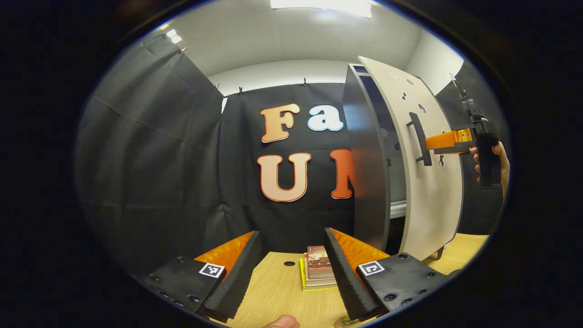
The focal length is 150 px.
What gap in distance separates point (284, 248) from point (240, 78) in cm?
208.0

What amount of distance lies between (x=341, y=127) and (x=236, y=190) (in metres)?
0.80

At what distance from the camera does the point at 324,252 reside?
48.6 centimetres

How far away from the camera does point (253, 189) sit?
2.803ft

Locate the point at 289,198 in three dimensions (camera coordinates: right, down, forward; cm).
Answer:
(-0.5, 20.8, 78.1)

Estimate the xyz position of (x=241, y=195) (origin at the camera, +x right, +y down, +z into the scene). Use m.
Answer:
(-0.312, 0.217, 0.869)

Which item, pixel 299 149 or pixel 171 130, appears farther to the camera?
pixel 299 149

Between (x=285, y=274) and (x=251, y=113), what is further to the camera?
(x=251, y=113)

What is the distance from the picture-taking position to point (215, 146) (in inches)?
33.90

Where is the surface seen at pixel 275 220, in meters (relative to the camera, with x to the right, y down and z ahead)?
(-0.089, 0.361, 0.782)

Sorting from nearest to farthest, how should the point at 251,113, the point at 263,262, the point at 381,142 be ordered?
the point at 381,142
the point at 263,262
the point at 251,113

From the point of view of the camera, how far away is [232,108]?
978 mm

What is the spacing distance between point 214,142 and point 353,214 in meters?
0.98

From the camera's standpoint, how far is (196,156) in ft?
2.23

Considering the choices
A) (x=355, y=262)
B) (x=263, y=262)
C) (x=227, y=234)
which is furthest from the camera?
(x=227, y=234)

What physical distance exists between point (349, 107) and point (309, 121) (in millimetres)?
335

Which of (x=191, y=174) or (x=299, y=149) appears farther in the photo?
(x=299, y=149)

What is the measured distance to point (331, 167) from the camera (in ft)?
2.52

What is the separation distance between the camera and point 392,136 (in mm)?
617

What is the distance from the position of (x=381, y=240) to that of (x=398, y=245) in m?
0.25

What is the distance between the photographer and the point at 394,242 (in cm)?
42.6

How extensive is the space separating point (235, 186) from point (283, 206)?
333mm

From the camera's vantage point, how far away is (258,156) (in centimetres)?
89.3
